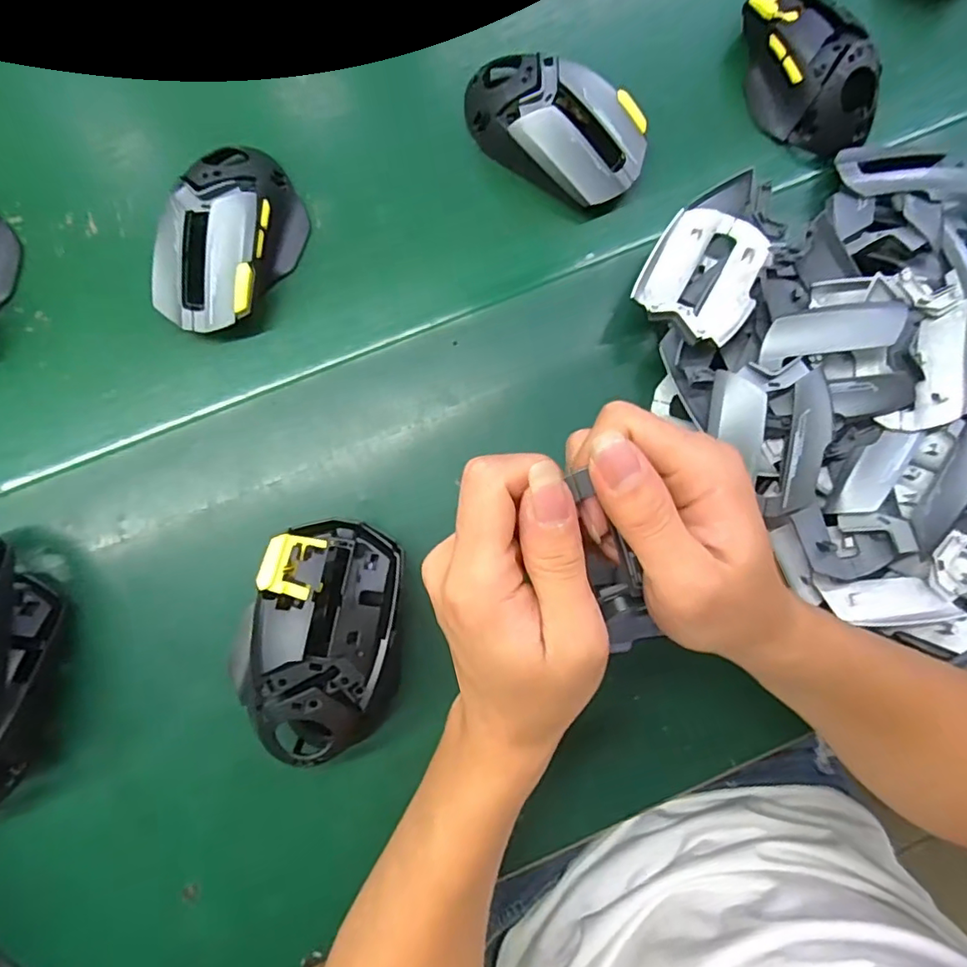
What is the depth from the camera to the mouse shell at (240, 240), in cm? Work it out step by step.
Edge pixels: (230, 146), (230, 329)
Actual size across the line of sight ≈ 10.6 cm
Apparent size = 329 - 146 = 183 px
Focal length ≈ 570 px
Depth = focal length · actual size / apparent size = 570 · 10.6 / 183 = 33.0 cm
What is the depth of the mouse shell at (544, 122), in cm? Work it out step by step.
Edge pixels: (473, 75), (640, 174)
Actual size across the line of sight ≈ 11.9 cm
Apparent size = √((640 - 473)² + (174 - 75)²) = 194 px
Depth = focal length · actual size / apparent size = 570 · 11.9 / 194 = 35.0 cm
